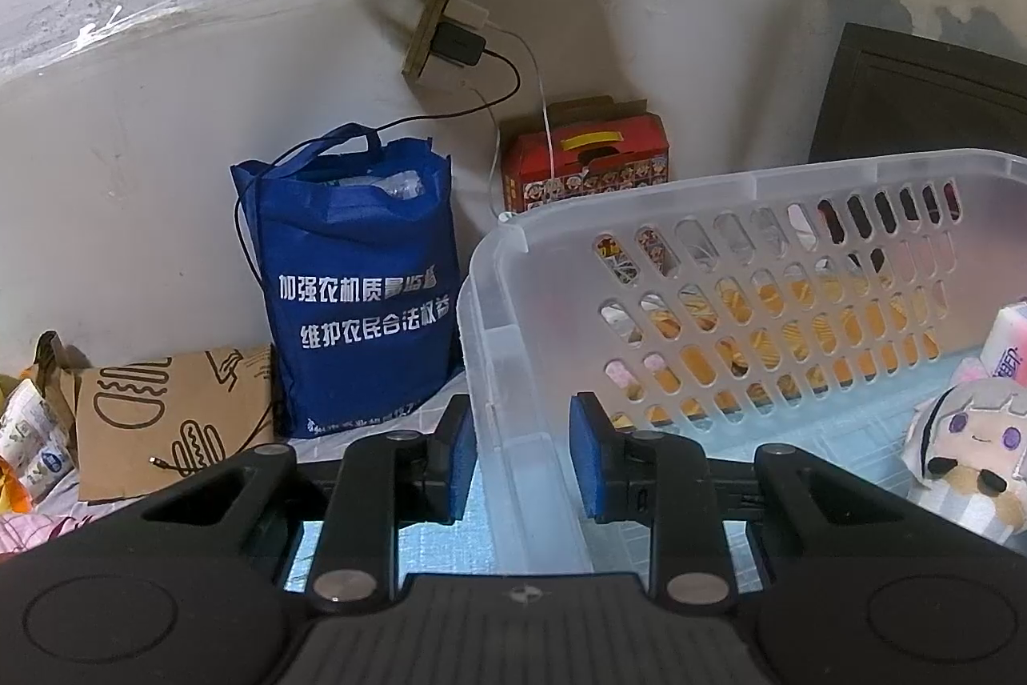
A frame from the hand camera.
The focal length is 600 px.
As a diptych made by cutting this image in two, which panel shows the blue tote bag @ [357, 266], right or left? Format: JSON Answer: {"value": "left"}
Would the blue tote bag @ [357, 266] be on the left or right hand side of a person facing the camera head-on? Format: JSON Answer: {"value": "right"}
